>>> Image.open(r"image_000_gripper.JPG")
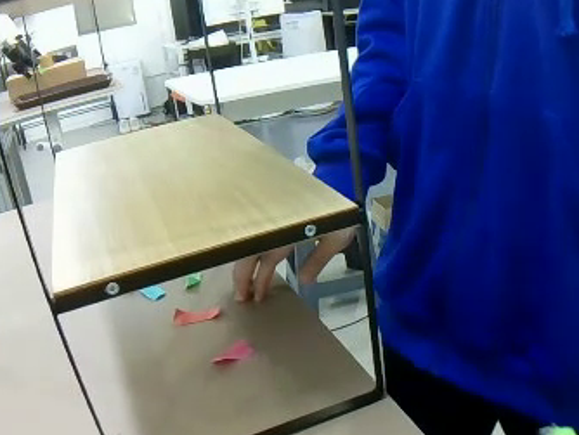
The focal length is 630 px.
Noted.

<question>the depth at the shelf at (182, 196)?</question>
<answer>475 mm.</answer>
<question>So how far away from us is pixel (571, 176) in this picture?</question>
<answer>419 mm.</answer>
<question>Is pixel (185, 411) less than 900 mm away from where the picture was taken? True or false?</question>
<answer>True.</answer>
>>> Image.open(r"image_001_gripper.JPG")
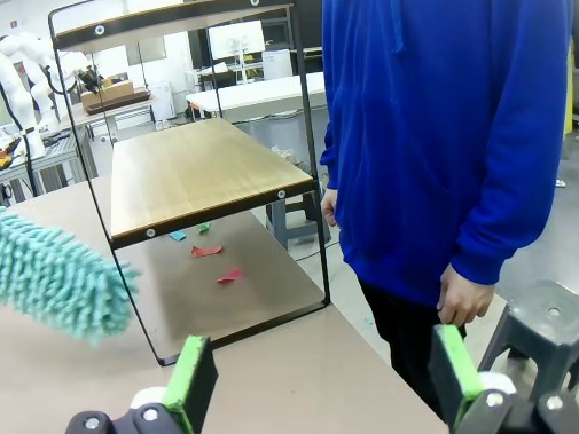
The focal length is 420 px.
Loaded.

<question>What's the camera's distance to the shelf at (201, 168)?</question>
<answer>476 mm.</answer>
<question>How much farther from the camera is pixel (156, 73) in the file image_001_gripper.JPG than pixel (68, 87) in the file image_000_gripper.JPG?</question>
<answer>3779 mm.</answer>
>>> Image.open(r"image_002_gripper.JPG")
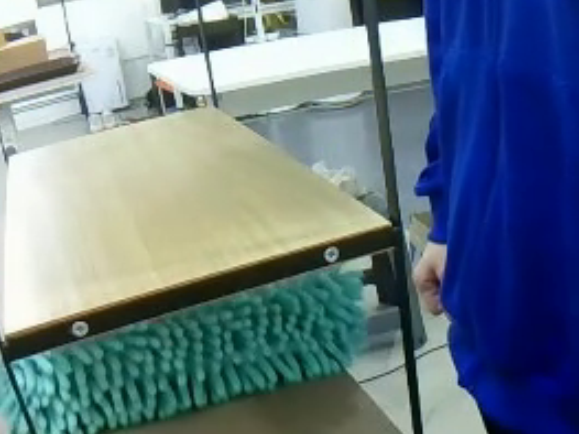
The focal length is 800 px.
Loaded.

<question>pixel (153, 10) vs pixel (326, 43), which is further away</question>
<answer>Pixel (153, 10).</answer>
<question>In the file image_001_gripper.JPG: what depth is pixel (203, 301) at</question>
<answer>516 mm.</answer>
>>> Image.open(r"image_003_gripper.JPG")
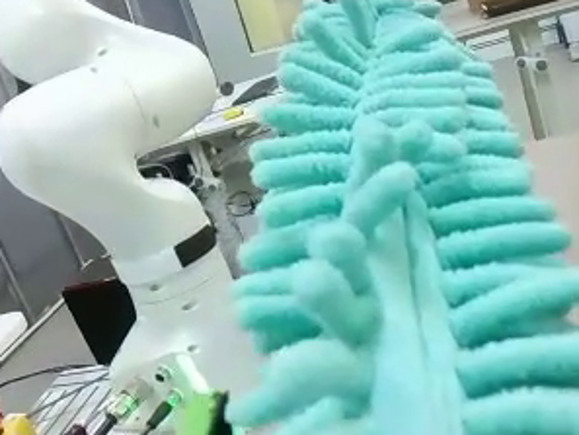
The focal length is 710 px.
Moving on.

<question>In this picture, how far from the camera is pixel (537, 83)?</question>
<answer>2055 mm.</answer>
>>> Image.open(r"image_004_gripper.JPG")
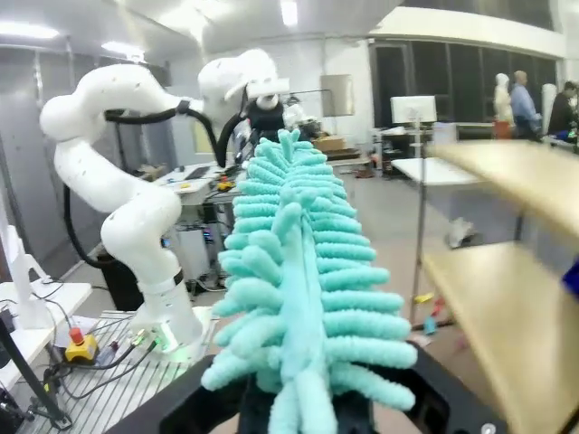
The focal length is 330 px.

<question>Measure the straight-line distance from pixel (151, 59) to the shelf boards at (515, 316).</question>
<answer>5837 mm.</answer>
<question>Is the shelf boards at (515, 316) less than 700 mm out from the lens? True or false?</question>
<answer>True.</answer>
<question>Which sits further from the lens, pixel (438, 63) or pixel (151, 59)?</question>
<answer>Pixel (438, 63).</answer>
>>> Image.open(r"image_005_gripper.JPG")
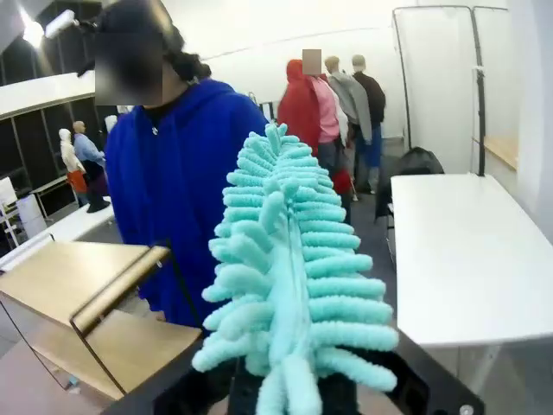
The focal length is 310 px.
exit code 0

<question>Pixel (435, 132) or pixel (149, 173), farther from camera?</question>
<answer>Pixel (435, 132).</answer>
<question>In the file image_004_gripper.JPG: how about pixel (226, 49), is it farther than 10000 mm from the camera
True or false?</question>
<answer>False.</answer>
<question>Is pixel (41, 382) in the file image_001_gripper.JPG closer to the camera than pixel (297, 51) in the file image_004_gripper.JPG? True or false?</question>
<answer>True.</answer>
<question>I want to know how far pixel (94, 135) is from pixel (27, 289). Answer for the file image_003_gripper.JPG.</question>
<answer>3836 mm.</answer>
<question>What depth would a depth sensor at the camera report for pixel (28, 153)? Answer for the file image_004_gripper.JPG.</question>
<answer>2646 mm.</answer>
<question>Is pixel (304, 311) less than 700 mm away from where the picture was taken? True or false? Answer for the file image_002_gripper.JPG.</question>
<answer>True.</answer>
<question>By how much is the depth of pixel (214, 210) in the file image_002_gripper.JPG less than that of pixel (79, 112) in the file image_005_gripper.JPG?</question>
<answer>5293 mm.</answer>
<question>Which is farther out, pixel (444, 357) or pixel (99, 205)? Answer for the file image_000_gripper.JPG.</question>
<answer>Pixel (444, 357).</answer>
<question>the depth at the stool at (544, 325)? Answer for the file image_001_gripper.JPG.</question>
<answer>909 mm.</answer>
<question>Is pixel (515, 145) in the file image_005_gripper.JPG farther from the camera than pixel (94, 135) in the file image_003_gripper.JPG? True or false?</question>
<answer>True.</answer>
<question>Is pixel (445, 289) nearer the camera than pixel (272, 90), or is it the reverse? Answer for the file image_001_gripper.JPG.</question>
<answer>Pixel (445, 289).</answer>
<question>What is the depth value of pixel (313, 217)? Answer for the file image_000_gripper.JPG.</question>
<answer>399 mm.</answer>
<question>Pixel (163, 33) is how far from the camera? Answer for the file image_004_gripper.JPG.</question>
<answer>3627 mm.</answer>
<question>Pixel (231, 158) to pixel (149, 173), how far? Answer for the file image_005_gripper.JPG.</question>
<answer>202 mm.</answer>
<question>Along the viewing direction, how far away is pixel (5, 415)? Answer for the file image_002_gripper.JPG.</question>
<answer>591 mm.</answer>
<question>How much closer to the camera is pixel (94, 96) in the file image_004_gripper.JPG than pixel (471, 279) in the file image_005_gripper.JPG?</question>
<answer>103 mm.</answer>
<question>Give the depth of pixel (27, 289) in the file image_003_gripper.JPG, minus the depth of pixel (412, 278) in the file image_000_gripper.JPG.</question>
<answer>3537 mm.</answer>
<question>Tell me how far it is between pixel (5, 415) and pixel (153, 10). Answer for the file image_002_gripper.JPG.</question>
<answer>6535 mm.</answer>
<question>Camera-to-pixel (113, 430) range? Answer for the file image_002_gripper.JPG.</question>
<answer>556 mm.</answer>
